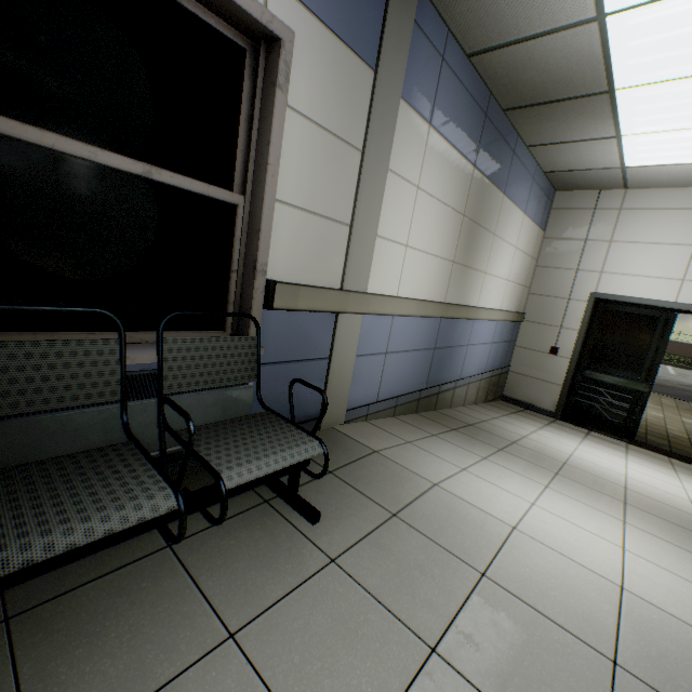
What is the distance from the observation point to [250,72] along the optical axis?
74.2 inches

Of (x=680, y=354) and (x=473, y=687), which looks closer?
(x=473, y=687)

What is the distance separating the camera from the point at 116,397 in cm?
142

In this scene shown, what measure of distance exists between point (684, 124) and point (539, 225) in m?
2.39

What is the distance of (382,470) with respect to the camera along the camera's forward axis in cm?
236

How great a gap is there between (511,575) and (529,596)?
0.11 meters

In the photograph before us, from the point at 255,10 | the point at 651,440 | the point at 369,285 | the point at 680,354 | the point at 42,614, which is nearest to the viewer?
the point at 42,614

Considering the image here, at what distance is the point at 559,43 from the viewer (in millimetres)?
2725

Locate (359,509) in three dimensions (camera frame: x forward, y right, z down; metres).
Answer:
(1.92, 0.07, 0.91)

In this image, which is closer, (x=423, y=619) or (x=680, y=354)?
(x=423, y=619)

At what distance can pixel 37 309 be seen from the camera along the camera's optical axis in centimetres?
121

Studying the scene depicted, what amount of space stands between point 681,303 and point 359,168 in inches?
217

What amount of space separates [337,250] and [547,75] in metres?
2.63

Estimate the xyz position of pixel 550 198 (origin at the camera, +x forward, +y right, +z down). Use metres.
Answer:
(6.00, 3.55, -2.56)

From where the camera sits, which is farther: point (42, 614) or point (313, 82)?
point (313, 82)

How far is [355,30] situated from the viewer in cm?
213

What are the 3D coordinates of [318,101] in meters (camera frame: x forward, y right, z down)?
(2.06, -0.16, -1.46)

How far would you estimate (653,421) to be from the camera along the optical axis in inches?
279

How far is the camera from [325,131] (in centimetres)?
216

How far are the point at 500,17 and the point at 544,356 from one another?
17.0 ft

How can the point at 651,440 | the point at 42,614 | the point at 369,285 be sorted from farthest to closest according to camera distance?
the point at 651,440 > the point at 369,285 > the point at 42,614

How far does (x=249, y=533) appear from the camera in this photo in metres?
1.62

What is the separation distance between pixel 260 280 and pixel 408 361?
6.83ft
